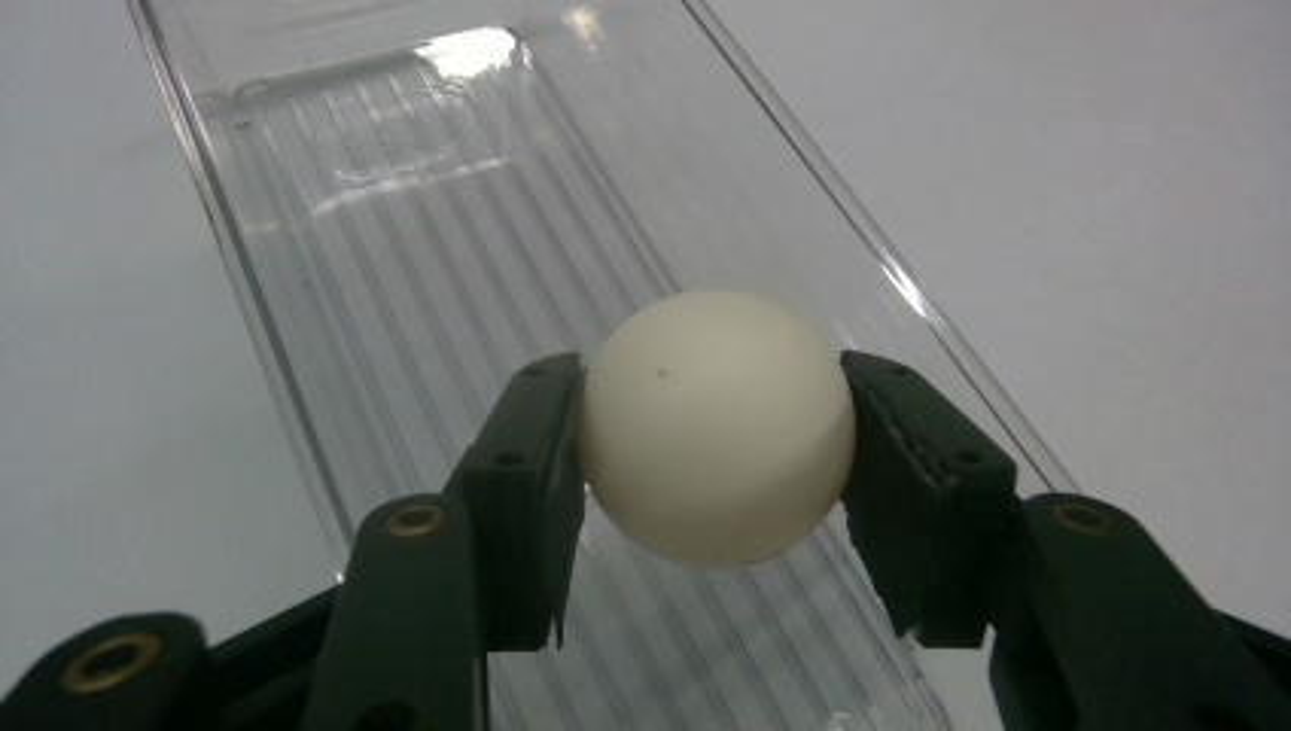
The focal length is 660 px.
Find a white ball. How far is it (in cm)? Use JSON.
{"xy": [714, 421], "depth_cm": 8.1}
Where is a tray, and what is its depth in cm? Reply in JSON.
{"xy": [491, 169], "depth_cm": 20.1}
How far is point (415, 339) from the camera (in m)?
0.17
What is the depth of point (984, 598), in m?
0.07
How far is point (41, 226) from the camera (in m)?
0.17
